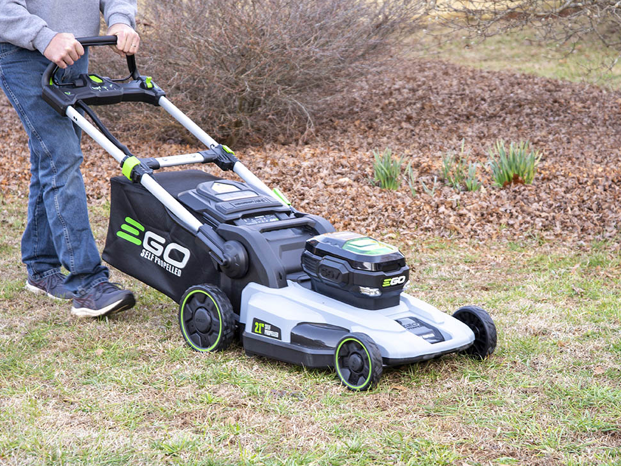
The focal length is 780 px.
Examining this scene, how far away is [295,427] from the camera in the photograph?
8.67ft

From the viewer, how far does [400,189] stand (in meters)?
6.06

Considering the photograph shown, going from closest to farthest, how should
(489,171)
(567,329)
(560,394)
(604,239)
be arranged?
1. (560,394)
2. (567,329)
3. (604,239)
4. (489,171)

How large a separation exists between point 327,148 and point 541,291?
148 inches

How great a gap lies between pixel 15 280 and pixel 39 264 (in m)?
0.36

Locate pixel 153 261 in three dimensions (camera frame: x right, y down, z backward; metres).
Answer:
(-0.72, 0.13, -3.56)

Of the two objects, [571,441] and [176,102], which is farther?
[176,102]

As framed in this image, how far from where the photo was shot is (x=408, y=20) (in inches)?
339

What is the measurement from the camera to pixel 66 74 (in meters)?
3.60

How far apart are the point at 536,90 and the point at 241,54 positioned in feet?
15.4

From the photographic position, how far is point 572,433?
8.60 ft

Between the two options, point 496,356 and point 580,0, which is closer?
point 496,356

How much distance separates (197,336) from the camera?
10.8 feet

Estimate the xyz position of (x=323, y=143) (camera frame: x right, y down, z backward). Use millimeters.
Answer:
(134, -906, -7868)

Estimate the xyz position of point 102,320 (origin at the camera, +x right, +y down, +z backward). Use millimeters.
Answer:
(-990, 416, -3687)

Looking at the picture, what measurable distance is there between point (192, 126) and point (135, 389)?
1.47m

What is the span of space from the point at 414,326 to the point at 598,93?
26.9ft

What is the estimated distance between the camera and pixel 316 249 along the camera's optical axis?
3.06 m

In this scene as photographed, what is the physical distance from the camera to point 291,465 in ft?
7.82

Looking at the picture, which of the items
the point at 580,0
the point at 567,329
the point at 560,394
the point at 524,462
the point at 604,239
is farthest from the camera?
the point at 580,0

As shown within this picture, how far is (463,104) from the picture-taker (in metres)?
9.55

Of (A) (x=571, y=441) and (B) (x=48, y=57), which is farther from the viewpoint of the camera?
(B) (x=48, y=57)

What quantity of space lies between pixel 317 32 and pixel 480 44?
766 centimetres
